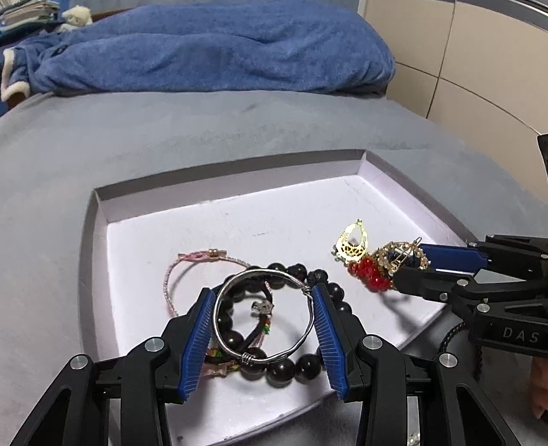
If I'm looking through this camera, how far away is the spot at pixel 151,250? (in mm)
180 mm.
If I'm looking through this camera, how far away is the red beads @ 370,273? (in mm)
181 mm.
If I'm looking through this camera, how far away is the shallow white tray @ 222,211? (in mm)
226 mm.
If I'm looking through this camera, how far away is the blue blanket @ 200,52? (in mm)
657 mm.
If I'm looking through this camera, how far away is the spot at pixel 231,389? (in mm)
115 mm.
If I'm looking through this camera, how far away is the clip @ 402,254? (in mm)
173 mm.
